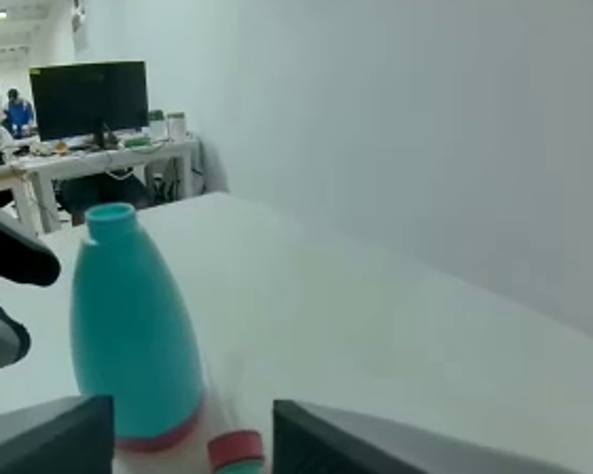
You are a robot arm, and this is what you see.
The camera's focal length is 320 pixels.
<question>How big is the depth gap between pixel x=462, y=417 and pixel x=119, y=337?</question>
<answer>Roughly 82 millimeters farther from the camera.</answer>
<question>How big is the depth gap between pixel x=430, y=284 and pixel x=352, y=350?</question>
<answer>Roughly 118 millimeters farther from the camera.</answer>
<question>How big is the depth gap between pixel x=157, y=58 and pixel x=452, y=358?</question>
<answer>Roughly 1464 millimeters farther from the camera.</answer>
<question>Pixel x=9, y=60 is how far from the camera?</question>
<answer>Roughly 3415 millimeters.</answer>
<question>If you measured straight from pixel x=452, y=358 to pixel x=9, y=60 with a ruler, what would you get?</question>
<answer>Close to 6383 millimeters.</answer>
<question>Distance from pixel x=462, y=417 to pixel x=157, y=58?</question>
<answer>Just about 2204 millimeters.</answer>
